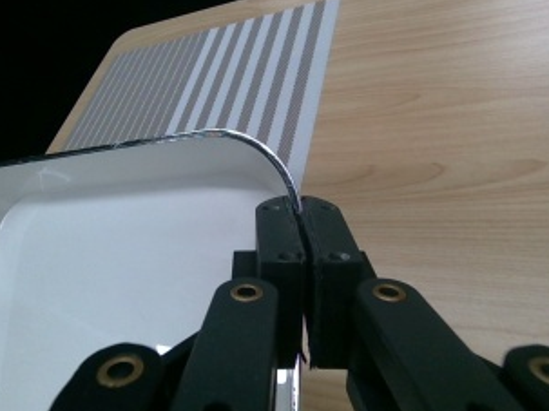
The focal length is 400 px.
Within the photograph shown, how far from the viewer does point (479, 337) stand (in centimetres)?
18.9

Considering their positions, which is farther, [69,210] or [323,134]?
[323,134]

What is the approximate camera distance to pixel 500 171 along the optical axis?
227mm

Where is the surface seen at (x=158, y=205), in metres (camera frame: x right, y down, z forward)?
(-0.048, 0.000, 0.163)

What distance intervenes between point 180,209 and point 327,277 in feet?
0.319

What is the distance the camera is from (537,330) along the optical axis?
182 mm

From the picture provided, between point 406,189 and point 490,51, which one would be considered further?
point 490,51

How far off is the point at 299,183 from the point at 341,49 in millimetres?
136

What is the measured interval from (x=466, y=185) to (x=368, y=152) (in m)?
0.066

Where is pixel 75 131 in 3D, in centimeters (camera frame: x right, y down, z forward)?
(-22.7, -8.5, 43.9)

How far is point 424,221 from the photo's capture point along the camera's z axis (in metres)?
0.229

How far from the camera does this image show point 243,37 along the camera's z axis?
1.331 feet

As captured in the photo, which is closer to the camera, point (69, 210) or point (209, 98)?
point (69, 210)

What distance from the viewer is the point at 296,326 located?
0.079 metres

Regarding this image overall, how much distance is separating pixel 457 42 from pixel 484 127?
84mm

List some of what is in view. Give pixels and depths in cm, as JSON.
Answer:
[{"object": "tray", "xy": [104, 252], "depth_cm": 16.2}]

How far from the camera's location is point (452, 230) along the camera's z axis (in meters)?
0.220

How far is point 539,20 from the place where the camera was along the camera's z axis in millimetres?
273
